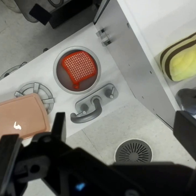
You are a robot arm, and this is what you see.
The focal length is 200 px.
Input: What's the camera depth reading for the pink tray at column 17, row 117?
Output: As far as I can tell, the pink tray at column 17, row 117 is 26.4 inches from the camera.
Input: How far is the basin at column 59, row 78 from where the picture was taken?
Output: The basin at column 59, row 78 sits 26.9 inches from the camera.
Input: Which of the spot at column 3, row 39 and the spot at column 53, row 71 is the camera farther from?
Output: Seen from the camera, of the spot at column 3, row 39 and the spot at column 53, row 71 the further one is the spot at column 3, row 39.
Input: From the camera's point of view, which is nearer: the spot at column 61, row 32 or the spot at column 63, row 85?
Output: Between the spot at column 61, row 32 and the spot at column 63, row 85, the one more in the foreground is the spot at column 63, row 85.
